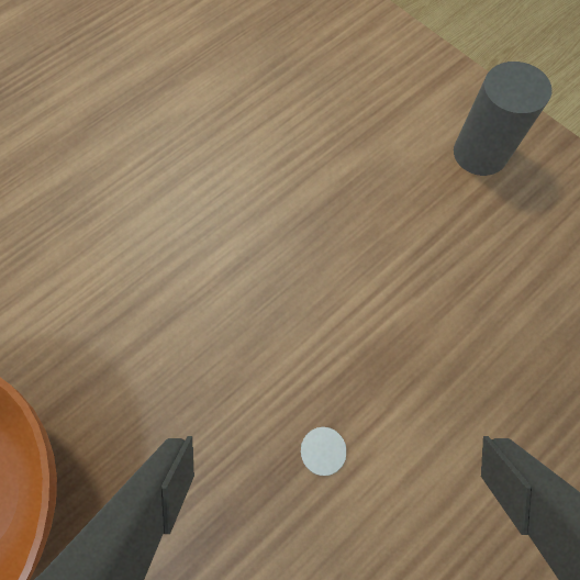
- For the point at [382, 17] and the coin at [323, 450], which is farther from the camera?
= point at [382, 17]
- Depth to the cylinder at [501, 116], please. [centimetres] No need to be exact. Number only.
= 24
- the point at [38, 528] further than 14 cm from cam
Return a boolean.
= True
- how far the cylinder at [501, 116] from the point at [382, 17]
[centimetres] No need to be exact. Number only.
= 15
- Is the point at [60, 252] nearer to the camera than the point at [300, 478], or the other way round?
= point at [300, 478]
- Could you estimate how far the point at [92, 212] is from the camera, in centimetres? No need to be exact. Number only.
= 29
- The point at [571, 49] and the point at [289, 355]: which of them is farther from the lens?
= point at [571, 49]
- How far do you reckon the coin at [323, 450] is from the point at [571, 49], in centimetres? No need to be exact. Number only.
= 181
